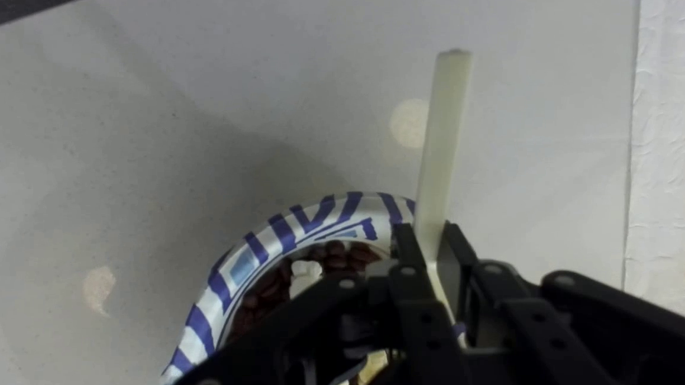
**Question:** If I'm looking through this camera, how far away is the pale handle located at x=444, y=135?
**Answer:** 14.0 centimeters

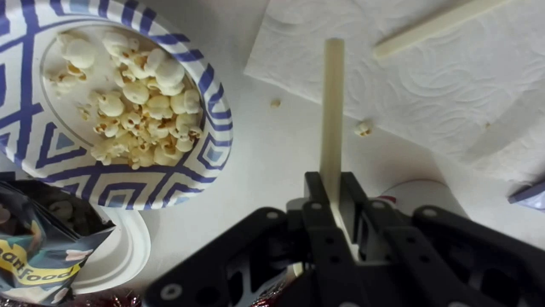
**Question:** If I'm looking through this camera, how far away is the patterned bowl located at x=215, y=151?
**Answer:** 20.1 centimeters

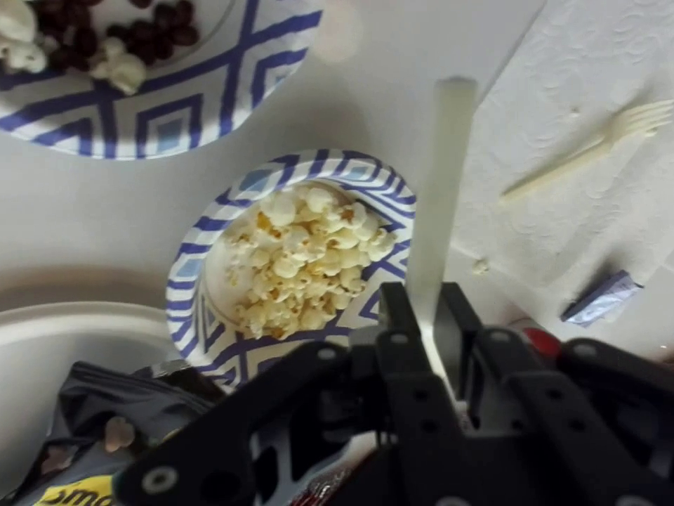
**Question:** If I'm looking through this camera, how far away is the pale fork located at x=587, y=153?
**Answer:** 38.4 centimeters

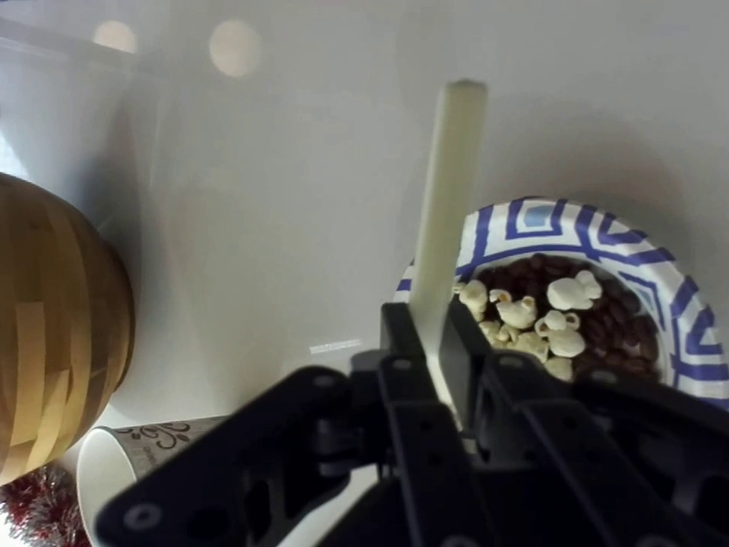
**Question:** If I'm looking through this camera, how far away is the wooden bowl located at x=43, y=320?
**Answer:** 41.3 centimeters

